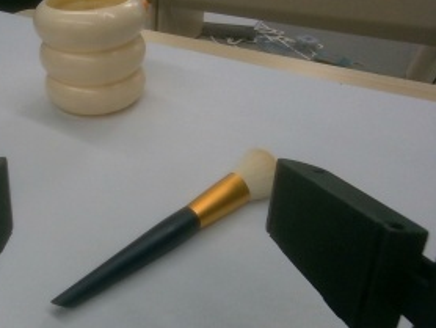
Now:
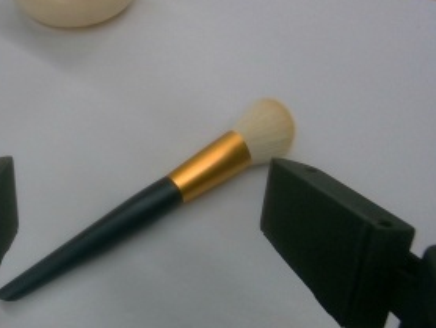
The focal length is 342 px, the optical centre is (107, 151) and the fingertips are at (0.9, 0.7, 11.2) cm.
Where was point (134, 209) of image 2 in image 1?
[162, 232]
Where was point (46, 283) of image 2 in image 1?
[96, 293]
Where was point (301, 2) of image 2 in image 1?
[270, 93]
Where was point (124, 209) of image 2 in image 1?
[154, 232]
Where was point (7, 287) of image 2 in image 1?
[60, 296]
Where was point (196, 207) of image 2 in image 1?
[211, 232]
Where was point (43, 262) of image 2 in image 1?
[90, 275]
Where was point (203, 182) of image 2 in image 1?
[214, 211]
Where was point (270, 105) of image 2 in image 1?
[258, 152]
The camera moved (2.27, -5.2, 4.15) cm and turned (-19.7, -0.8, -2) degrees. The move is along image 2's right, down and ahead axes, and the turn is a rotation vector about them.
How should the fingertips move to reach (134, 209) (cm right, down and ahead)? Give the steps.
Match in image 1: (162, 232)
Lens distortion: small
Corrected for the turn = (162, 232) rotated by (19.7, 0.8, 2) degrees = (165, 115)
Shift in y = 115 - 209 = -94 px
Pixels from centre = 115 - 151 = -36 px
Depth = (focal length × move down - pixels from centre × move ahead) / shift = (342 × (-5.2) - (-36) × 4.15) / (-94) = (-1778.4 - (-149.4)) / (-94) = -1629 / (-94) = 17.3 cm
Right of the camera = (x - centre x) × depth / focal length = (134 - 107) × 17.3 / 342 = 1.4 cm
Down from the camera = (y - centre y) × depth / focal length = (209 - 151) × 17.3 / 342 = 2.9 cm
From the fingertips = (right, down, depth) - fingertips = (1.4, 2.9, 17.3) - (0.9, 0.7, 11.2) = (0.5, 2.2, 6.1) cm
Between the fingers? no
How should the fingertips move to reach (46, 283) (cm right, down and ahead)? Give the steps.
Match in image 1: (96, 293)
Lens distortion: small
Corrected for the turn = (96, 293) rotated by (19.7, 0.8, 2) degrees = (99, 168)
Shift in y = 168 - 283 = -115 px
Pixels from centre = 168 - 151 = 17 px
Depth = (focal length × move down - pixels from centre × move ahead) / shift = (342 × (-5.2) - 17 × 4.15) / (-115) = (-1778.4 - 70.55) / (-115) = -1848.95 / (-115) = 16.1 cm
Right of the camera = (x - centre x) × depth / focal length = (46 - 107) × 16.1 / 342 = -2.9 cm
Down from the camera = (y - centre y) × depth / focal length = (283 - 151) × 16.1 / 342 = 6.2 cm
From the fingertips = (right, down, depth) - fingertips = (-2.9, 6.2, 16.1) - (0.9, 0.7, 11.2) = (-3.8, 5.5, 4.9) cm
Between the fingers? no
